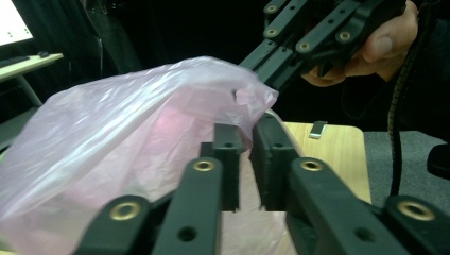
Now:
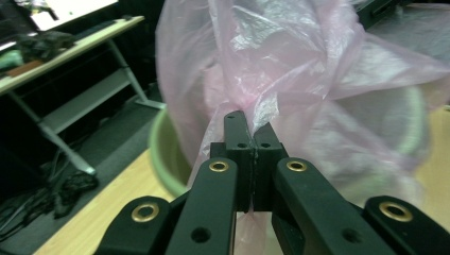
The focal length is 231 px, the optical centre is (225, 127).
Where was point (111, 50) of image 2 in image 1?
[22, 87]
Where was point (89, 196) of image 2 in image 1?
out of view
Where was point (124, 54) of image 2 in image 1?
[40, 92]
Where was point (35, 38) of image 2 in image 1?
out of view
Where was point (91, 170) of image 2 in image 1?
out of view
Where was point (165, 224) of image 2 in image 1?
on the gripper
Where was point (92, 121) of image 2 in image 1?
out of view
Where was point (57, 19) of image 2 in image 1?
out of view
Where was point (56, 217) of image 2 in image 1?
out of view
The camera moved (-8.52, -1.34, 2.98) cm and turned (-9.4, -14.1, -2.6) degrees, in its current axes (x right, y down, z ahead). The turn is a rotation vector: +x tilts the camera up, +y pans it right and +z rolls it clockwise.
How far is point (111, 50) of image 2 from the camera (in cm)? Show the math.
Match in image 1: (22, 87)
Lens distortion: small
Without the rotation = (22, 87) rotated by (9.4, 14.1, 2.6) degrees = (103, 49)
Shift in x = 103 - 111 = -8 px, too small to triangulate
Depth: about 183.5 cm
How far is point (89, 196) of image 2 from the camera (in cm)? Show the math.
Match in image 1: out of view, so can't triangulate
Depth: about 142.4 cm
